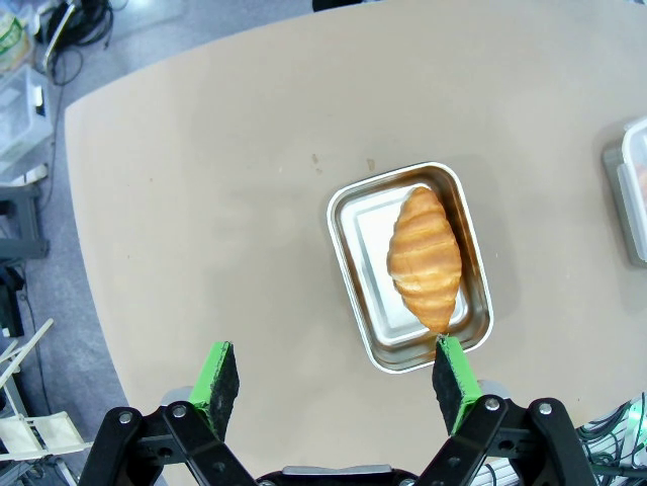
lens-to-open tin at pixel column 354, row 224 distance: 36.9cm.
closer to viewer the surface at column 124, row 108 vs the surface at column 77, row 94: The surface at column 124, row 108.
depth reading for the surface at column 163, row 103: 37.5cm.
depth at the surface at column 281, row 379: 39.6cm.
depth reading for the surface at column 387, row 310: 37.8cm.
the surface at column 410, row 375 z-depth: 38.8cm.
